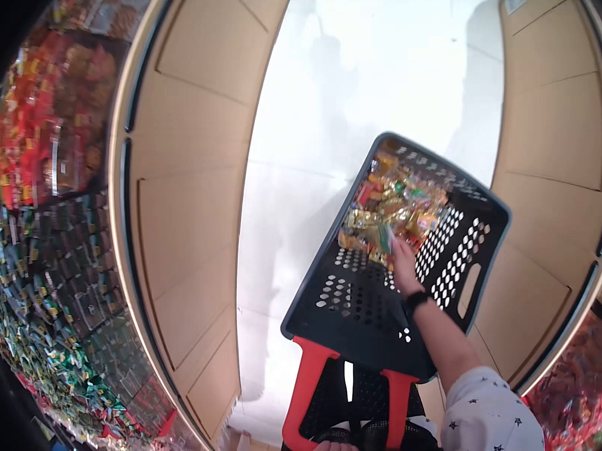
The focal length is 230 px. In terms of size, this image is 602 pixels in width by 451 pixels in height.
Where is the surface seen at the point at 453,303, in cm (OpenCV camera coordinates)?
(38.1, 19.9, 46.8)

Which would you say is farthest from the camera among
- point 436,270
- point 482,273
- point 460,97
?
point 460,97

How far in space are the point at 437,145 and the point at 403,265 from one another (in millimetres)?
640

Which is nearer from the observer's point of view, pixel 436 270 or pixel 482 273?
pixel 482 273

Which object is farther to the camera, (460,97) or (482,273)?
(460,97)

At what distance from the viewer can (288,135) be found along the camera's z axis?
93.2 centimetres

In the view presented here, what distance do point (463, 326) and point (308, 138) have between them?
2.803 ft

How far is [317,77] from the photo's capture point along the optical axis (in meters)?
0.836

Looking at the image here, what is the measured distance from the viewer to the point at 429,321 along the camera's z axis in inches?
13.84

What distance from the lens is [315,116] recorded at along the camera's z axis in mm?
882

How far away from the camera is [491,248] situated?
0.401 meters

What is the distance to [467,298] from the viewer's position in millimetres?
417

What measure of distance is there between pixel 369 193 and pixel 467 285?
18.67 inches

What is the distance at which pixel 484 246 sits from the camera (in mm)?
431

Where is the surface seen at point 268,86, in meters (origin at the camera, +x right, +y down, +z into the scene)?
(-0.162, -0.621, 0.901)

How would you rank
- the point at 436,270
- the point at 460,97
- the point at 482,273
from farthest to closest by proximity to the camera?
the point at 460,97
the point at 436,270
the point at 482,273

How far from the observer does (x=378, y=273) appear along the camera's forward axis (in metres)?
0.750

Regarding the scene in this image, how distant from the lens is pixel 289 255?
1063 millimetres

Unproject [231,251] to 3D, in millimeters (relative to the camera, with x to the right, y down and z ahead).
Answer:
(-340, 123, 1088)

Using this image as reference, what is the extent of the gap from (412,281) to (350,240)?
41.4 centimetres

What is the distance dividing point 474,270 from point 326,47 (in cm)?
101.2

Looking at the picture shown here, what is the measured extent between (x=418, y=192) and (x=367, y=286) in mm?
360
